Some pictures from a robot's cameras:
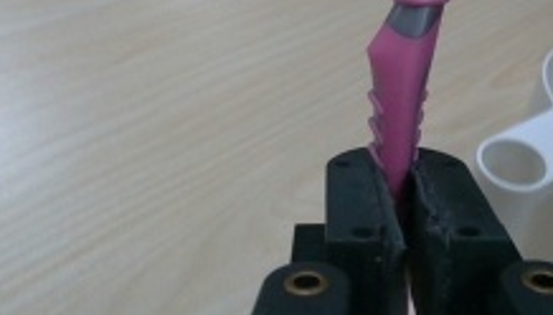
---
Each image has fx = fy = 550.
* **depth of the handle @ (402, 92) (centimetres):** 8.8
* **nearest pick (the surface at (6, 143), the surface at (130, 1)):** surface at (6, 143)
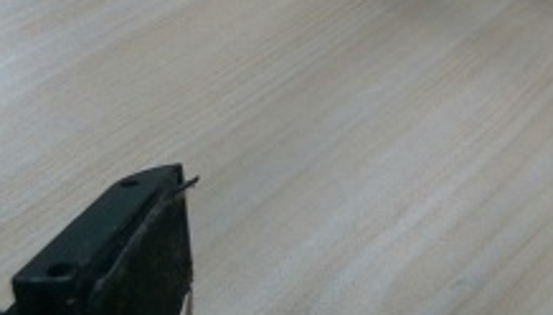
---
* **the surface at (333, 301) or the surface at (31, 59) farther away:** surface at (31, 59)
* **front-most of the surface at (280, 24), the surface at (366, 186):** surface at (366, 186)
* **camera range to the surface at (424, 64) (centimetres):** 17.2
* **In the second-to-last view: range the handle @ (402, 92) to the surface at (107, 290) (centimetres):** 19.0
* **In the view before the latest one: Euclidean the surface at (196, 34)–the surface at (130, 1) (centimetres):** 6.4
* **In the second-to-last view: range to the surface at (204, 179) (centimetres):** 28.4
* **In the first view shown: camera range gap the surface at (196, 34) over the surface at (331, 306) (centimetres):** 31.3
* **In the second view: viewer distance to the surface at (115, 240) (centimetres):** 7.6
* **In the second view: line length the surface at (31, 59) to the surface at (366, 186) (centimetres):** 11.6
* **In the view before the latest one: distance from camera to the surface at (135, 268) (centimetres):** 24.9
